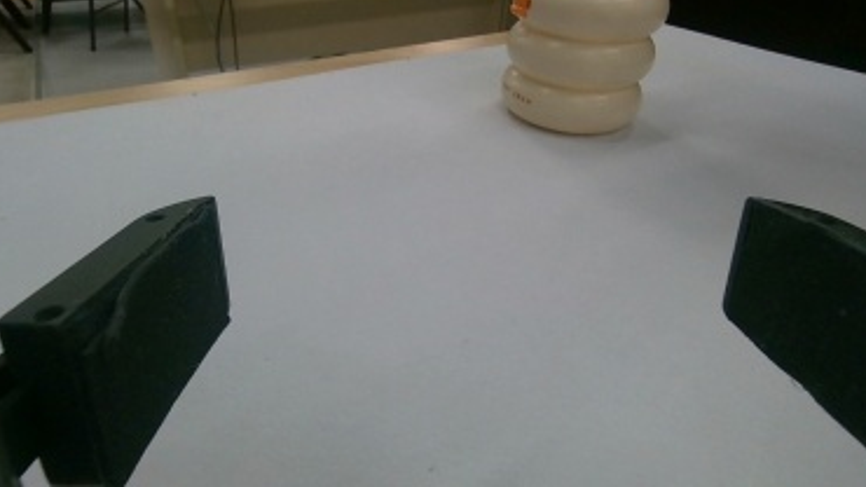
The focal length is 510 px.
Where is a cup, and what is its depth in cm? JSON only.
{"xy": [581, 47], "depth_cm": 32.6}
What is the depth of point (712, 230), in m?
0.265
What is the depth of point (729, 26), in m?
0.969
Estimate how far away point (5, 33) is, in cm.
294.3
